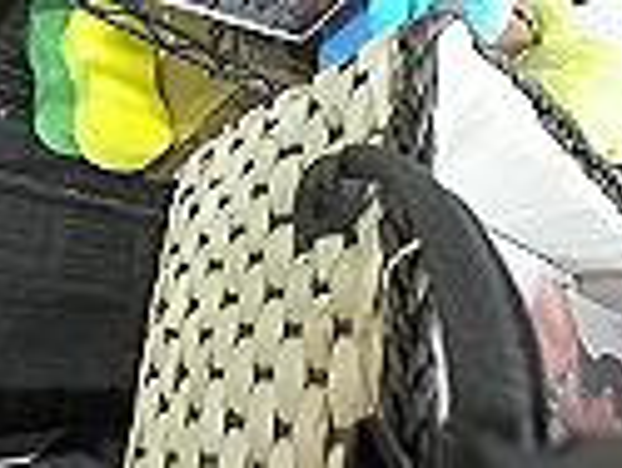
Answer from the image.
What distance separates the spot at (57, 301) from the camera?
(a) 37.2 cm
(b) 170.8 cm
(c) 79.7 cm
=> c
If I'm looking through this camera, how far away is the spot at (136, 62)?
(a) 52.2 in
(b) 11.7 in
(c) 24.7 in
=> c
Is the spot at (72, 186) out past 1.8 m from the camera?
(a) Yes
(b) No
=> b
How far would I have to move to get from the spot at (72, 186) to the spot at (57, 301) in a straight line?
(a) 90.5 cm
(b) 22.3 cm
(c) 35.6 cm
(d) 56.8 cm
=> b
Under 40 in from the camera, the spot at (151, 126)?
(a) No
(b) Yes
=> b
